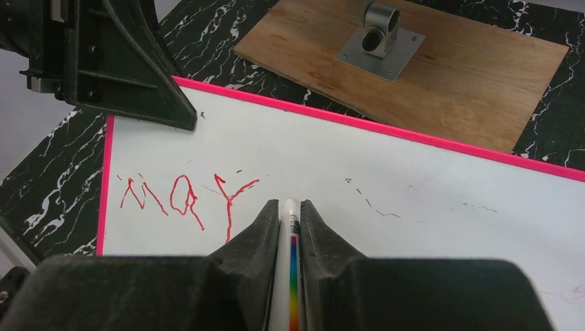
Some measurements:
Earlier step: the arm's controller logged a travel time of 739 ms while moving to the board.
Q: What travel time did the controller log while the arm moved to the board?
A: The controller logged a travel time of 739 ms.
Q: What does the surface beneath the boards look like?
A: It is a dark surface with white marble-like veins.
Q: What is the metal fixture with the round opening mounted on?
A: It is mounted on a brown wooden board.
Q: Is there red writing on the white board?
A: Yes, there are red handwritten marks on the white board.
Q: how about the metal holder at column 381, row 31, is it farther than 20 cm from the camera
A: Yes
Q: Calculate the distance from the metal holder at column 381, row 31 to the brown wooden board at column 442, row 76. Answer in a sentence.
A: A straight line from the metal holder at column 381, row 31 to the brown wooden board at column 442, row 76 would be 10.5 cm long.
